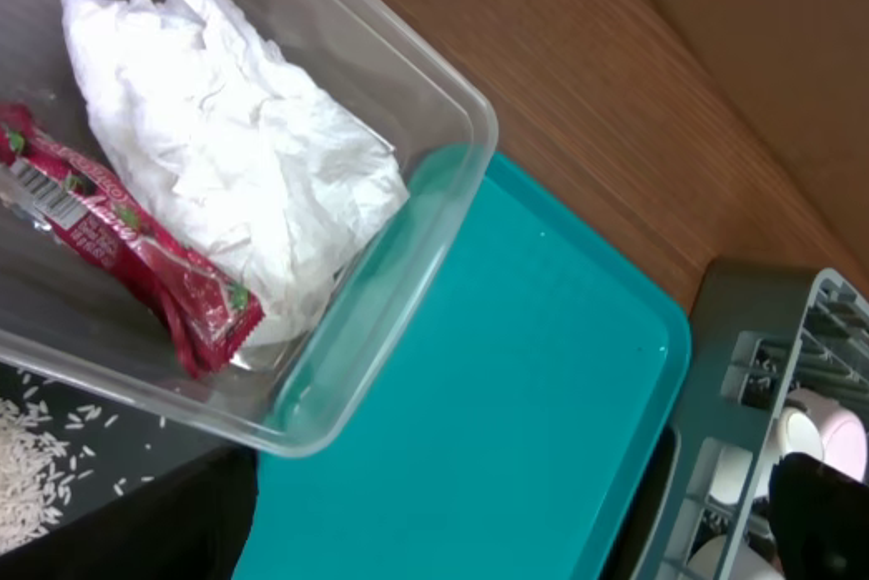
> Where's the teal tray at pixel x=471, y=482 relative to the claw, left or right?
Left, I think.
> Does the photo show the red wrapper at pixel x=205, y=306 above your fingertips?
Yes.
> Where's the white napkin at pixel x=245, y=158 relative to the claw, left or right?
Left, I think.
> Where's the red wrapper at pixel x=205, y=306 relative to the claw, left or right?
Left, I think.
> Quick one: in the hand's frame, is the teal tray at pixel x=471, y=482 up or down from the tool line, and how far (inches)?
For the arm to point straight at the teal tray at pixel x=471, y=482, its up/down shift in gripper coordinates is 9.0 in down.
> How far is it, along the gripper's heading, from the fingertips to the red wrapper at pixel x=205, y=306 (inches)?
6.0 in ahead.
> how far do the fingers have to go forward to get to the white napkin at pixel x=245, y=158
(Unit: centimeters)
Estimated 19.6 cm.
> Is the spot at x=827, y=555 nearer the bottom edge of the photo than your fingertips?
Yes.
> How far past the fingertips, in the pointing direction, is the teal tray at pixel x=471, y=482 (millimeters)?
Roughly 216 mm.
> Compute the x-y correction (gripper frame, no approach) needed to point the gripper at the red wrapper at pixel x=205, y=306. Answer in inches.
It's 5.8 in left and 2.0 in down in the gripper's frame.
